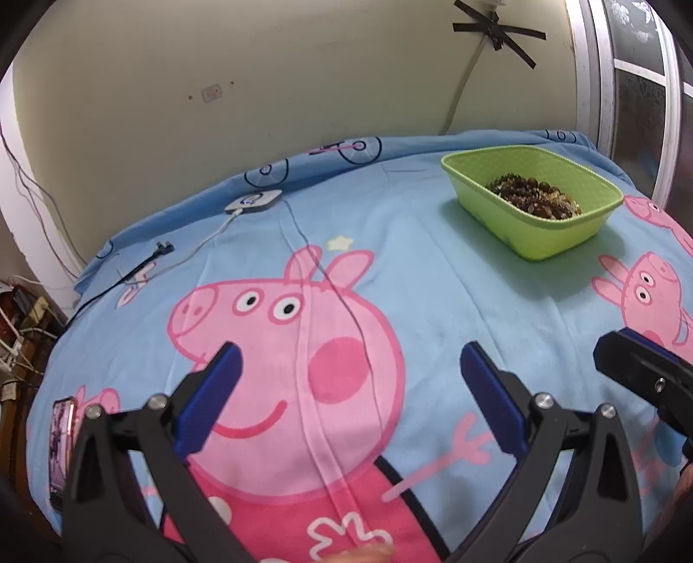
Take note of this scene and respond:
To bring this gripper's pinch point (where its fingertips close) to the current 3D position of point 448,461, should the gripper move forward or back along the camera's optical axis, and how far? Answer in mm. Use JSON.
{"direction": "back", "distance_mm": 22}

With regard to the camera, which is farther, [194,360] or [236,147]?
[236,147]

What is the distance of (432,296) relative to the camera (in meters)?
0.20

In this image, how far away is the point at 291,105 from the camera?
14.06 inches

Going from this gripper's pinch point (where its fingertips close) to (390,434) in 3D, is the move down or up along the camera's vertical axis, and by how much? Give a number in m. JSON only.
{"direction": "down", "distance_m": 0.054}

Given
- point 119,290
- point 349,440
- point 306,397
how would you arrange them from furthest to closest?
point 119,290, point 306,397, point 349,440

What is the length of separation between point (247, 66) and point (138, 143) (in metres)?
0.25

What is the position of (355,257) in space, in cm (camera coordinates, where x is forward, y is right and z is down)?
(25.0, 0.6, -1.6)

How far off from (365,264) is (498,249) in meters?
0.12

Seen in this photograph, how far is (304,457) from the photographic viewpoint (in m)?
0.13

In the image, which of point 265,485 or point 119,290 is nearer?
point 265,485

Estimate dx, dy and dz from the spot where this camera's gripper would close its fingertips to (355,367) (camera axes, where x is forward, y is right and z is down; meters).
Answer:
(0.036, 0.004, 0.026)

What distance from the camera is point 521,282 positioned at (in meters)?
0.18

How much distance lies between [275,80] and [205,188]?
226mm

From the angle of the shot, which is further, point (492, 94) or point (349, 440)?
point (492, 94)

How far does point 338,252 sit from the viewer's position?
0.26 metres

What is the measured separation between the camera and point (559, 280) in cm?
17.3

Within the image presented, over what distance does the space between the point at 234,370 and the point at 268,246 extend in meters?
0.22

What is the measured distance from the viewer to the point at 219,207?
16.54 inches

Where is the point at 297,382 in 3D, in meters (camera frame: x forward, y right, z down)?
(0.166, -0.035, 0.072)

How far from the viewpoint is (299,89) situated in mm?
342

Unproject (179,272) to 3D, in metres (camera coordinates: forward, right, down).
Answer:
(0.305, -0.226, -0.003)

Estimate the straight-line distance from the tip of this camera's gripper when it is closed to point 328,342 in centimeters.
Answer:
5.9

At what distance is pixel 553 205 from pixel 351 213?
0.23 m

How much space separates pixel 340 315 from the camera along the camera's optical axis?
0.660 feet

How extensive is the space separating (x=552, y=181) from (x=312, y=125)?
1.206 ft

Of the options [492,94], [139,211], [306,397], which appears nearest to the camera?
[306,397]
